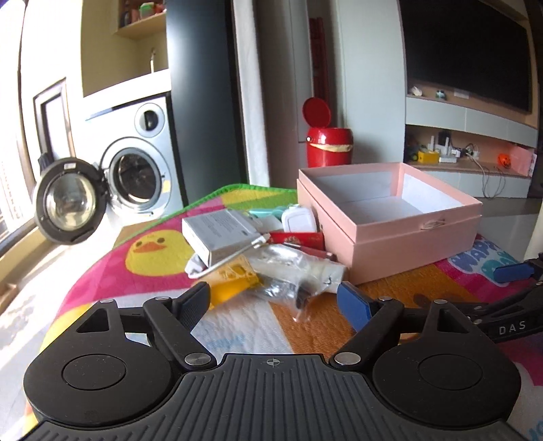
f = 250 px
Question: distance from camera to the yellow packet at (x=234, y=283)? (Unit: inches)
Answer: Estimated at 8.5 in.

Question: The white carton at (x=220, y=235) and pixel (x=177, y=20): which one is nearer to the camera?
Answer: Closer: the white carton at (x=220, y=235)

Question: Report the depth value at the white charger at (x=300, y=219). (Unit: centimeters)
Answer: It's 30.4 cm away.

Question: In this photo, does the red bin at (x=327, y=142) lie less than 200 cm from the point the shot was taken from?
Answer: yes

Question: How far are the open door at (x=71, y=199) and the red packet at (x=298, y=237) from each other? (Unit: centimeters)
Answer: That's roughly 166.0 cm.

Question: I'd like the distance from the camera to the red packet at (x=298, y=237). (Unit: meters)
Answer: 0.298 m, roughly.

